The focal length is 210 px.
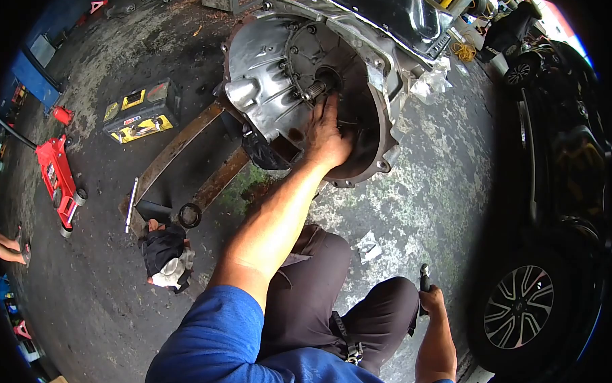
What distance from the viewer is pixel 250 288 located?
0.796 ft

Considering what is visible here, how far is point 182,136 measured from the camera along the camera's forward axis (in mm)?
471

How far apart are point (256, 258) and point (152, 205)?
500 millimetres

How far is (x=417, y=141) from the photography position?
965 mm

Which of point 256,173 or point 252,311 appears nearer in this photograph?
point 252,311

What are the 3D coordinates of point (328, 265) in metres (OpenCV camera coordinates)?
(0.047, 0.149, 0.401)

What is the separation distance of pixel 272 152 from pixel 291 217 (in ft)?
0.740

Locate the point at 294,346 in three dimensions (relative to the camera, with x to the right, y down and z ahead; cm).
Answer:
(-2.2, 32.1, 34.3)

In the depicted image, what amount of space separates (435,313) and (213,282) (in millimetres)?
567

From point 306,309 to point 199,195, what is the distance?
35.2 centimetres

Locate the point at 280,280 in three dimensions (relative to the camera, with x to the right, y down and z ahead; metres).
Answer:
(-0.049, 0.176, 0.385)

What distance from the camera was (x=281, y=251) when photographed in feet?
1.064

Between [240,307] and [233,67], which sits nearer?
[240,307]

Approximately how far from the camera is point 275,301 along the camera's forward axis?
37.0 centimetres

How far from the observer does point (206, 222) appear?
2.326 feet

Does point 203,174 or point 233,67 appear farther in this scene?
point 203,174

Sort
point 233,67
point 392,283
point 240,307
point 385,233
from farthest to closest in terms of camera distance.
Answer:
point 385,233, point 392,283, point 233,67, point 240,307

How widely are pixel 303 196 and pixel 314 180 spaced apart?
0.127 feet

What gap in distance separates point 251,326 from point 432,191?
3.355 feet

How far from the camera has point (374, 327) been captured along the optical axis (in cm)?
43.4

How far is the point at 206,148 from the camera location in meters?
0.750

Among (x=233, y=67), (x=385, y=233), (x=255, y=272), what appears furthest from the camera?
(x=385, y=233)

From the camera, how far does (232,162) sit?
48.2 cm
